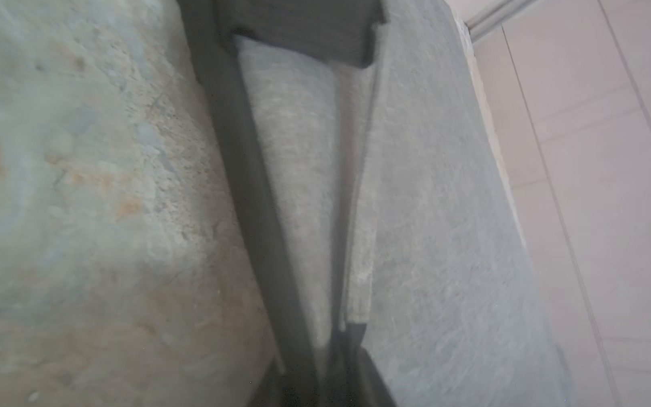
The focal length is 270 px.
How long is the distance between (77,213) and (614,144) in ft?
1.984

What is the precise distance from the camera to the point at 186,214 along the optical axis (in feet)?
0.300

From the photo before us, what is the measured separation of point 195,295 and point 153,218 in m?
0.027

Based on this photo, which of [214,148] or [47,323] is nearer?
[47,323]

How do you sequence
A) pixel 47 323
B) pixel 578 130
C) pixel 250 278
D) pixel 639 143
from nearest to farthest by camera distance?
pixel 47 323 → pixel 250 278 → pixel 639 143 → pixel 578 130

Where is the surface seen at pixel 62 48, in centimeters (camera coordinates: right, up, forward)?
(-7.9, 4.4, 8.0)

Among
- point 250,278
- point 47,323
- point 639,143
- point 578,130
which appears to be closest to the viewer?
point 47,323

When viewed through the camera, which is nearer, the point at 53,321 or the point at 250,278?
the point at 53,321

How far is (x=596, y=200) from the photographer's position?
41.3cm

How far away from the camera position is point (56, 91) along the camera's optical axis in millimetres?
77

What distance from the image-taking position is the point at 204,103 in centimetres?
10.3

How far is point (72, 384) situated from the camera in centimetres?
6.5

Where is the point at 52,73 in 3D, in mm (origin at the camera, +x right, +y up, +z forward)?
(-79, 35, 77)

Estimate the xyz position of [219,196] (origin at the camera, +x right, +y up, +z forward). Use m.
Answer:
(-0.039, 0.002, 0.100)

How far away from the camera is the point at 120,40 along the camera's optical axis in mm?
91

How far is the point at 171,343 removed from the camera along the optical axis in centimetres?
8.0

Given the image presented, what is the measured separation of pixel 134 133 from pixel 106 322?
0.175 feet

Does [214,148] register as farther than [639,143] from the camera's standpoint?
No

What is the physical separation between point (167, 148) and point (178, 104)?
0.017m

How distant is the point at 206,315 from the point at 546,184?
1.833 ft

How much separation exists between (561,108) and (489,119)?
0.103 meters

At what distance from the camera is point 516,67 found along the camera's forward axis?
1.642 ft

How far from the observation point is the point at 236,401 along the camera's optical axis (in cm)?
8.8
